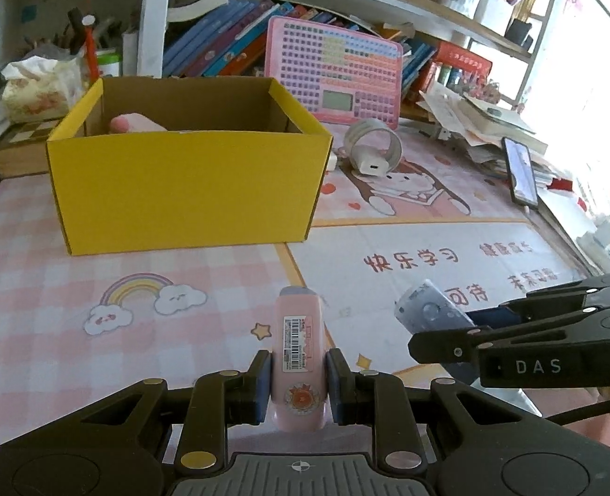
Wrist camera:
Q: What's the camera's distance to the point at (315, 376)?
A: 13.3 centimeters
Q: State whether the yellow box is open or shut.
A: open
Q: Depth check: which is nearer the camera, the pink tube at (298, 348) or the open yellow cardboard box at (184, 192)?
A: the pink tube
Q: Report the depth value at the phone at (520, 172).
A: 61.9 centimeters
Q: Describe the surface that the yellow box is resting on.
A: It is on a desk or table covered with a pink and white mat that has cartoon pictures and Chinese writing.
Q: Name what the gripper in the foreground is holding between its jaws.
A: a pink item with a barcode label
Q: In this picture, how far from the camera is the point at (368, 14)?
A: 79.1 centimeters
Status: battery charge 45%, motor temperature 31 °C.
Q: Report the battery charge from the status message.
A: The battery charge is 45%.
